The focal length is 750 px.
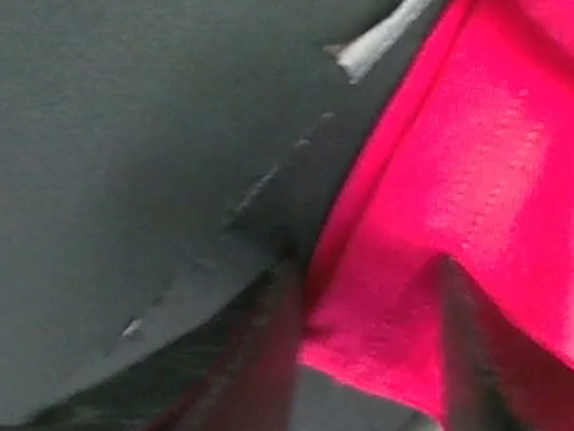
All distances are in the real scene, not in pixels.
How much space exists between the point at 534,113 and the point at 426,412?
0.07 meters

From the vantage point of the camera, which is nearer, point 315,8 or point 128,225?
point 315,8

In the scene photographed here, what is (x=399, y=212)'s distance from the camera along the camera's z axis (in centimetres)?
13.8

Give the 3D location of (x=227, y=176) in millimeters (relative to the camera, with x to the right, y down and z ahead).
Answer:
(-11, -7, 141)

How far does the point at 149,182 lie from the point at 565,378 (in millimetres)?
85

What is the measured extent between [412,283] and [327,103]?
0.128 feet

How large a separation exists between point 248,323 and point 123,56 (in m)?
0.05

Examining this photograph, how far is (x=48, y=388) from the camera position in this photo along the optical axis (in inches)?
6.49

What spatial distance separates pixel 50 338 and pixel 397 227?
74mm

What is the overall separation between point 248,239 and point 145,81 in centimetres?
3.5

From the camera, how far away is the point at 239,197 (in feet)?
0.47

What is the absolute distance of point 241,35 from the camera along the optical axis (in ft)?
0.42

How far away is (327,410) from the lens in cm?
16.4

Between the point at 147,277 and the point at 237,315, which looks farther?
the point at 147,277

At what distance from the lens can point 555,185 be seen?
0.13 meters

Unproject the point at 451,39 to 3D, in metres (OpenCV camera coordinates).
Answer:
(0.028, -0.030, 0.125)

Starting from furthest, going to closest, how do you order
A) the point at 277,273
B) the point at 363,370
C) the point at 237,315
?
the point at 363,370
the point at 277,273
the point at 237,315

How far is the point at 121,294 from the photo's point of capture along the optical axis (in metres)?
0.15

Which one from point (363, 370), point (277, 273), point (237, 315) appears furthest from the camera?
point (363, 370)

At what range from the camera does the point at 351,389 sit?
0.530 feet

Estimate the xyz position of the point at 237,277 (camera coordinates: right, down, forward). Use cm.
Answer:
(-0.9, 1.2, 14.9)

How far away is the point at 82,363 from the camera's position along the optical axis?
0.530 feet
